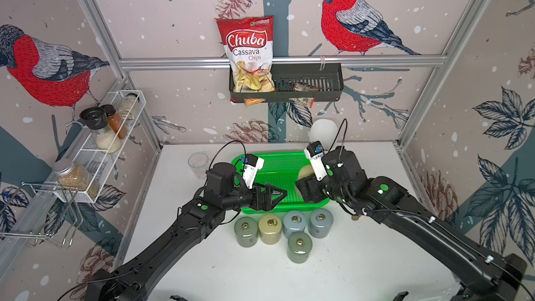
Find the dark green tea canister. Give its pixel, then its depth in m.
(246, 228), 0.847 m
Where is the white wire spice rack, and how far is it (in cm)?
(126, 106), 85.4 cm
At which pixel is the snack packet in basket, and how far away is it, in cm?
(298, 87), 92.5 cm
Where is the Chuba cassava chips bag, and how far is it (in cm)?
(253, 71), 88.0 cm
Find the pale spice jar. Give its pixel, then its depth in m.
(128, 108), 0.851 m
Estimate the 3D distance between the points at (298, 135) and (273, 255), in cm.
59.0
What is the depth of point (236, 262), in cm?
89.5
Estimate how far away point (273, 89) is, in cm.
89.8
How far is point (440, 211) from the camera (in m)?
1.015
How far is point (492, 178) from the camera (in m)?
0.780
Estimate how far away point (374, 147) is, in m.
1.217
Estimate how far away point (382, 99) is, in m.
1.128
